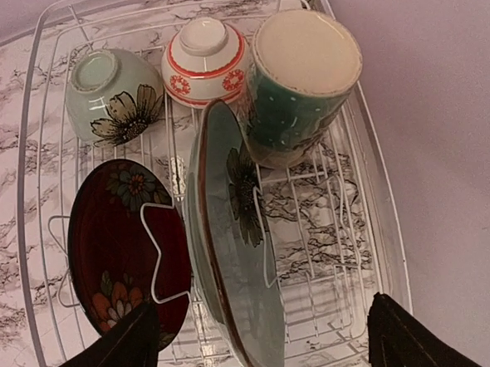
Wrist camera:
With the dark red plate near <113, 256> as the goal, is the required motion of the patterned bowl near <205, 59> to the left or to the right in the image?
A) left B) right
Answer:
A
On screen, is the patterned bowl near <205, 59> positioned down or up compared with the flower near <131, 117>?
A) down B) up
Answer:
B
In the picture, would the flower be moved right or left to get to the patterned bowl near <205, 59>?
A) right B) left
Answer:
A
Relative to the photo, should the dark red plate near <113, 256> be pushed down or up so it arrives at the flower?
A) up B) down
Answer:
A
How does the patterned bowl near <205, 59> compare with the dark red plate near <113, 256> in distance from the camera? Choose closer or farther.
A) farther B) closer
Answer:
A
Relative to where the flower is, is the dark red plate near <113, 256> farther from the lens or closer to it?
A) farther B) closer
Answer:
B
